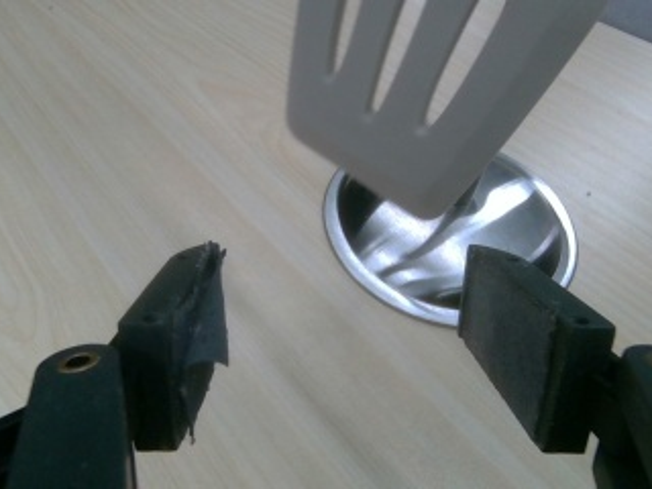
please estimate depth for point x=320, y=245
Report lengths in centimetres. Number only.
25.1
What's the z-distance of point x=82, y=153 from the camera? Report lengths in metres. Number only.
0.280
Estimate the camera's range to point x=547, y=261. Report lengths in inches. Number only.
9.9
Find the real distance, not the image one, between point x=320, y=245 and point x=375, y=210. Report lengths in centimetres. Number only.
4.0
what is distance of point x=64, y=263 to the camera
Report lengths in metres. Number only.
0.233
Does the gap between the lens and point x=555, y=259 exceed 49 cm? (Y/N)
N
